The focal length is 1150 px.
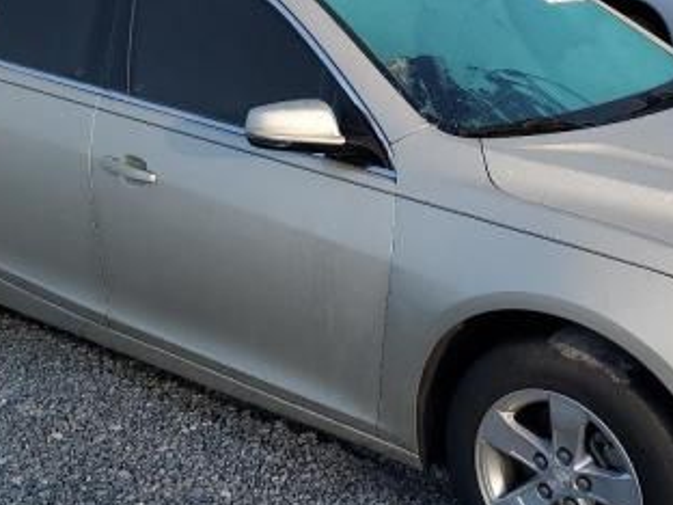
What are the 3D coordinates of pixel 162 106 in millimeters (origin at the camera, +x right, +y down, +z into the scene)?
(-517, -438, 3540)

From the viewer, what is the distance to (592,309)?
2.52m

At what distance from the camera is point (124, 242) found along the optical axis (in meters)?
3.62

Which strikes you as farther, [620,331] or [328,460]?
[328,460]

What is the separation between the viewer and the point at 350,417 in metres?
3.15

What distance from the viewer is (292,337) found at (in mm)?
3199

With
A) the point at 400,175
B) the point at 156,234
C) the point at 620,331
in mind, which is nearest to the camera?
the point at 620,331

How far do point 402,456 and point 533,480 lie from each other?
0.42m

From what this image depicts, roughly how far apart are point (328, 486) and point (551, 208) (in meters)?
1.23

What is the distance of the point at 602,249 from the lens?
2.57 metres

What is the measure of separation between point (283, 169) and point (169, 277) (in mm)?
576

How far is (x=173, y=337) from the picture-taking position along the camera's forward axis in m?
3.59

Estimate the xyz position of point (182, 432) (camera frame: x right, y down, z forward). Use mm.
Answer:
(-498, 587, 3850)

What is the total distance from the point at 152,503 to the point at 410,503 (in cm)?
75

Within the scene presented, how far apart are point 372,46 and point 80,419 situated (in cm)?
166

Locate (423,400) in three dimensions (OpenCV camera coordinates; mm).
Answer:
(224, 377, 2944)

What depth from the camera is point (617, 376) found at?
99.4 inches

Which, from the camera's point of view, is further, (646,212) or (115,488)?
(115,488)

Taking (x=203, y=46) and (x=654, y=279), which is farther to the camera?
(x=203, y=46)

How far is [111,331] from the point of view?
3816 millimetres

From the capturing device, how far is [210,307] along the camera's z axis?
3.42 meters

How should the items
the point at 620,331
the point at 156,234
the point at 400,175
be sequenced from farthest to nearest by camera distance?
the point at 156,234, the point at 400,175, the point at 620,331

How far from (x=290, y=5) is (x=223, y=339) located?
0.98m
